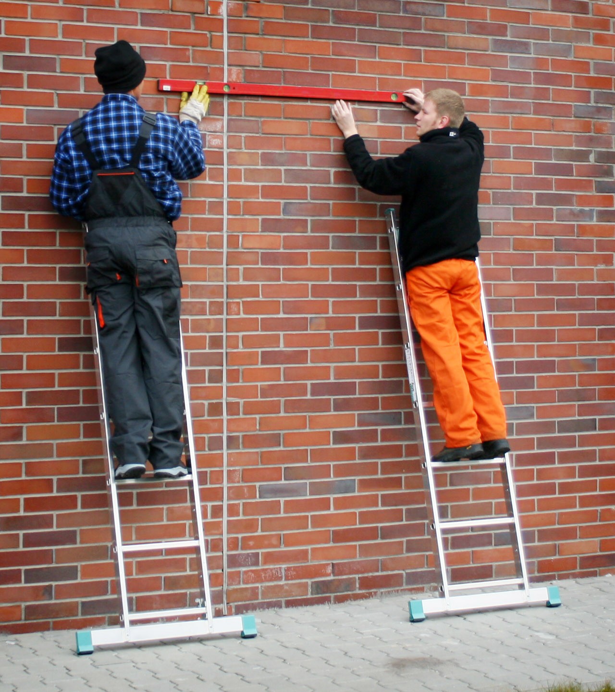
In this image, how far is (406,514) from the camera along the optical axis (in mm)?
5059

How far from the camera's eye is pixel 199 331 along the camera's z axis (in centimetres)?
472

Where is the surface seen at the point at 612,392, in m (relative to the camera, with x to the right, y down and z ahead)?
(1.73, 0.27, 5.48)

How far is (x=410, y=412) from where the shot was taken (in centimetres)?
509

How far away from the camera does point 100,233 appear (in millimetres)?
4242

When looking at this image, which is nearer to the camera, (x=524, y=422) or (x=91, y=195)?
(x=91, y=195)

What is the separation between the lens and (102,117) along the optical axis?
4.28 m

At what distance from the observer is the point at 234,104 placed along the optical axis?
15.7 ft

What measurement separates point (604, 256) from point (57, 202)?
9.97 ft

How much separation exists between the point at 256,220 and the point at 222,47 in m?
0.87

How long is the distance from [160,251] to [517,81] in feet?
7.66

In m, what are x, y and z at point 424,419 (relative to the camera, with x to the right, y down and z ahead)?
(0.58, 0.37, 4.80)

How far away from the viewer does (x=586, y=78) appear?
17.9ft

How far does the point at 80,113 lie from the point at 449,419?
2279 millimetres

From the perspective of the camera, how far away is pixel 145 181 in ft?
14.2

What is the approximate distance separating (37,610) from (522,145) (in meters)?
3.48

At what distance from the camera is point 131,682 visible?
148 inches

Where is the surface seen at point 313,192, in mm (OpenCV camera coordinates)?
(31, -787, 4938)

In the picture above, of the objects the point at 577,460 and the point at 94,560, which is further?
the point at 577,460

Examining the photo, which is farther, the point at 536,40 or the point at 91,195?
the point at 536,40

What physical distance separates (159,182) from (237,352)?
936 mm
